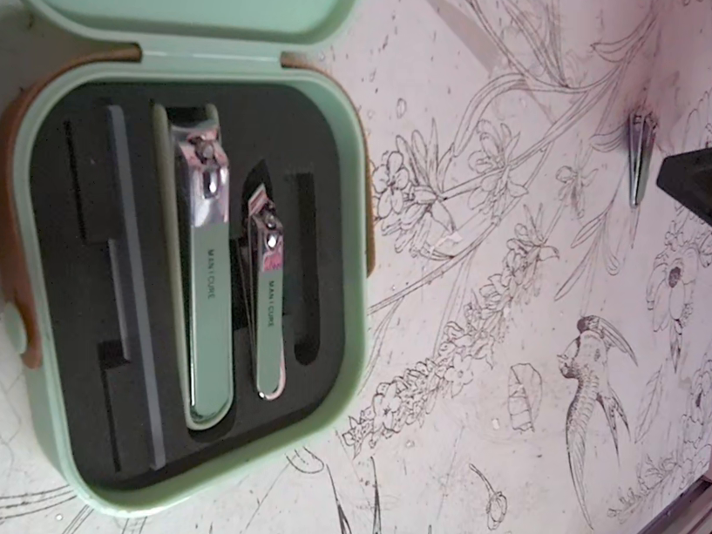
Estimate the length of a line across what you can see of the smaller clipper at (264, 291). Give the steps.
Real span ~ 6.1 cm
Opposite edges: (264, 399), (265, 185)
Span in pixels = sqrt((265 - 264)**2 + (399 - 185)**2) = 214 px
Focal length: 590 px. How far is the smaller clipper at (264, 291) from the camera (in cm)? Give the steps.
Depth = focal length * real span / span in pixels = 590 * 6.1 / 214 = 16.8 cm
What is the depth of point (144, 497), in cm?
15.8
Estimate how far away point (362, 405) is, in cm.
23.4
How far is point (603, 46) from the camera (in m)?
0.309
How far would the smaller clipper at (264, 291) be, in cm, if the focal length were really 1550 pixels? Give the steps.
Depth = focal length * real span / span in pixels = 1550 * 6.1 / 214 = 44.2 cm
